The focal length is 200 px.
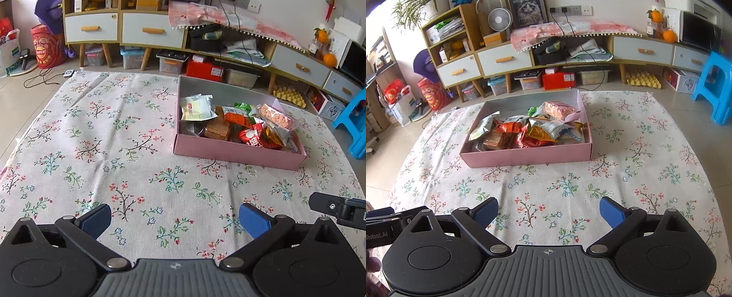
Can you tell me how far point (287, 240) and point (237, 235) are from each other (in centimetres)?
17.9

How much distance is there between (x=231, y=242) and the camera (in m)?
0.23

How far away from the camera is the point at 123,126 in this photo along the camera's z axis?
348 millimetres

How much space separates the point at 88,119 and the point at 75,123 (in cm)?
2.7

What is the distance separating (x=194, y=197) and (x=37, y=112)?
3.267ft

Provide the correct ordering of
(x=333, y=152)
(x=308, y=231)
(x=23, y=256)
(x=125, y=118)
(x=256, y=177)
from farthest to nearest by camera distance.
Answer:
(x=333, y=152) > (x=125, y=118) > (x=256, y=177) > (x=308, y=231) > (x=23, y=256)

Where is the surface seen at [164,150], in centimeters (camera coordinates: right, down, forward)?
(-3.1, 0.2, 32.6)

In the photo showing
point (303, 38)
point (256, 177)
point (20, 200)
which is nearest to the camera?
point (20, 200)

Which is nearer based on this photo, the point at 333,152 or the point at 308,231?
the point at 308,231

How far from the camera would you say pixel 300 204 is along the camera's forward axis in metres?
0.29

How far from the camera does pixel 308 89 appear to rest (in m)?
1.40

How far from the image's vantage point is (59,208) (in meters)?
0.22

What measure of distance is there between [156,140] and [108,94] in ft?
0.59

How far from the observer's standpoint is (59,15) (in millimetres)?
869

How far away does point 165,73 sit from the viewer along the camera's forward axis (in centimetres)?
119.9

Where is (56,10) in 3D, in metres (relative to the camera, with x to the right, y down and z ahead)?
(-0.793, -0.908, 0.832)

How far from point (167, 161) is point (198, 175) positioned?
0.05 metres

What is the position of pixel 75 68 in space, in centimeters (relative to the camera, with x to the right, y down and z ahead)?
(-73.0, -56.3, 113.2)

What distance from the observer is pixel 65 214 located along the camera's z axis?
22.0 cm

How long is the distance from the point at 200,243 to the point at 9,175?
1.061 feet

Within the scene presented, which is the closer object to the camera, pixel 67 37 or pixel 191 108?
pixel 191 108

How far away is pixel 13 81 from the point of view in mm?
1016

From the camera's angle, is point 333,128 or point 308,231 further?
point 333,128
